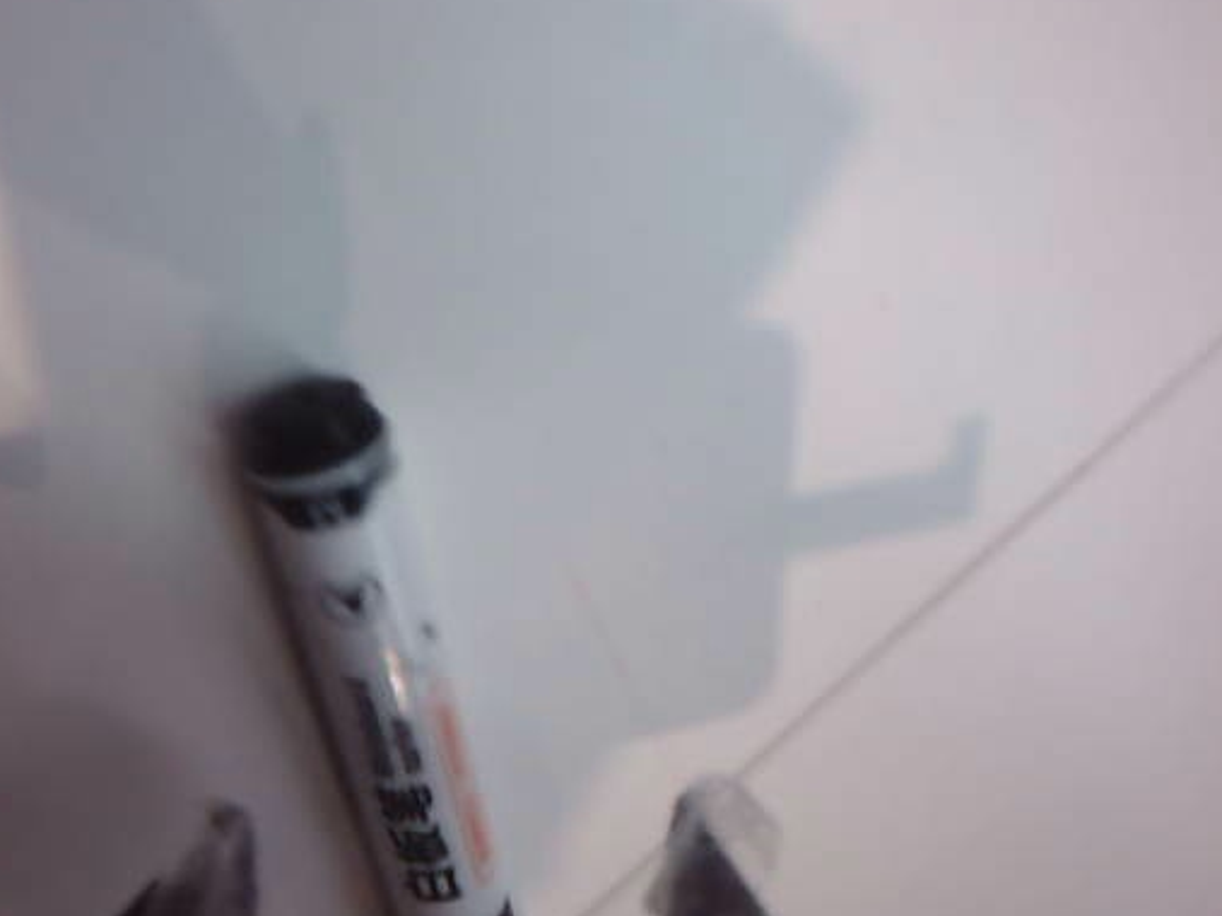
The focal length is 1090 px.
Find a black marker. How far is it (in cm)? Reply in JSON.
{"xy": [319, 461], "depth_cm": 12.0}
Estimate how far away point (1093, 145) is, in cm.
15.8
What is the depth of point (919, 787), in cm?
20.1
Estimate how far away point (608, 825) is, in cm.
17.5
